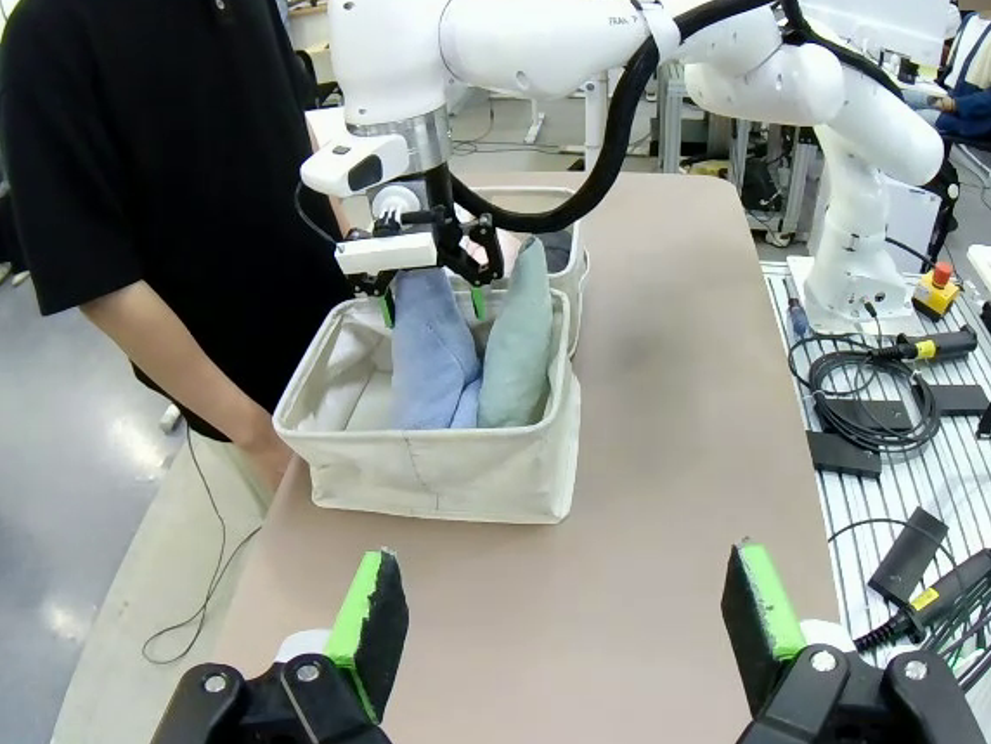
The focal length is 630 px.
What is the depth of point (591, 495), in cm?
64.6
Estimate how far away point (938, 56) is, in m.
1.941
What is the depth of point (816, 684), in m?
0.090
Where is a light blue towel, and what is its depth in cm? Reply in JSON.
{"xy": [437, 368], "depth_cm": 60.4}
